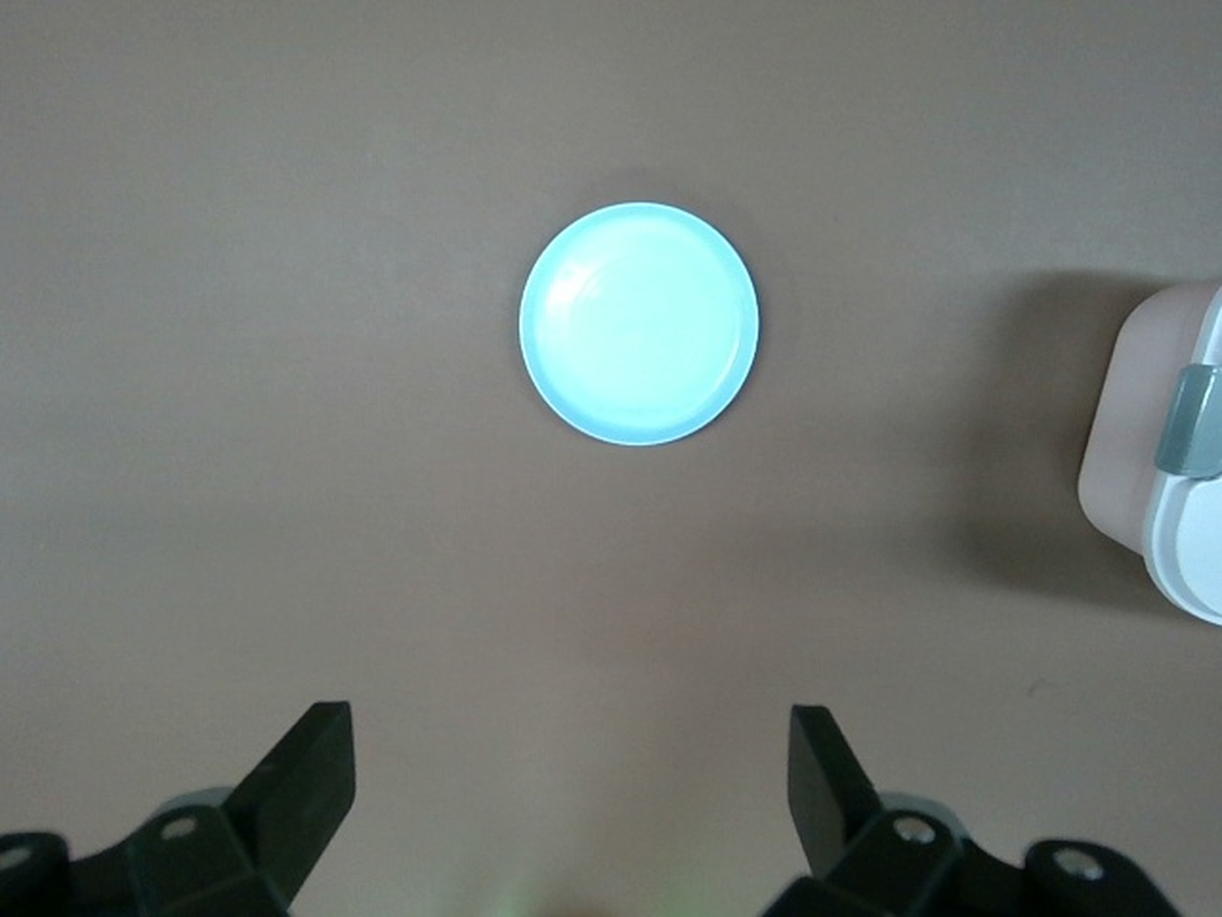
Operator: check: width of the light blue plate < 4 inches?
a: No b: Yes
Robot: a: No
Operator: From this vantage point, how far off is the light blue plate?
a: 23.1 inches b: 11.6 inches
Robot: a: 23.1 inches
